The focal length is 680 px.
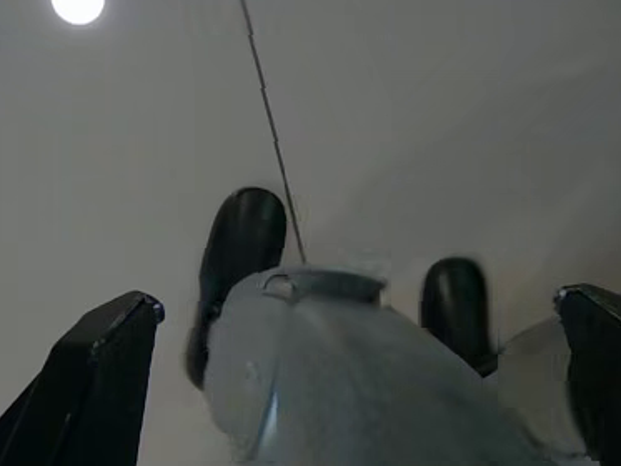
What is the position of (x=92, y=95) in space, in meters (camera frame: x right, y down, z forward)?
(-0.200, -0.126, 0.612)

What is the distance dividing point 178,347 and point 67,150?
21.1cm

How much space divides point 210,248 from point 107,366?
1.817 feet

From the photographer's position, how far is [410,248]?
682 mm

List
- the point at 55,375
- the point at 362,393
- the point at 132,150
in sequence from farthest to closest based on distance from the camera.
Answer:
the point at 132,150
the point at 362,393
the point at 55,375

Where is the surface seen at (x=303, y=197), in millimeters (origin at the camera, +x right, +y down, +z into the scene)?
(-7, -35, 658)

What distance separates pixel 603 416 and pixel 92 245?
579mm

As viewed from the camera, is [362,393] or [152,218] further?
[152,218]

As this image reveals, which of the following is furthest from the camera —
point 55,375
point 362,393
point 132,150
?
point 132,150

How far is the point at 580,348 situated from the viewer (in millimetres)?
110

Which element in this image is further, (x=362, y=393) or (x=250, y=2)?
(x=250, y=2)

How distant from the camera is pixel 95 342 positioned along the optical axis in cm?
8.8

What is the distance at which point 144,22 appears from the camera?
61.5 centimetres

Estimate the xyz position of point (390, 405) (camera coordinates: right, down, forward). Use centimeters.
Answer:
(2.0, 4.2, 16.8)

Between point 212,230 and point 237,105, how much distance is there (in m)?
0.121

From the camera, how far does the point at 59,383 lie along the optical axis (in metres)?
0.082

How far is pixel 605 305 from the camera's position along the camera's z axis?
0.340ft

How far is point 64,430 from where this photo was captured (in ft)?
0.250

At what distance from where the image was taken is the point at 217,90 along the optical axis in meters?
0.634

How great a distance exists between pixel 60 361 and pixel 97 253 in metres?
0.566

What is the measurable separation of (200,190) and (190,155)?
0.112ft

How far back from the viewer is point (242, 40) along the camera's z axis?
0.635 m
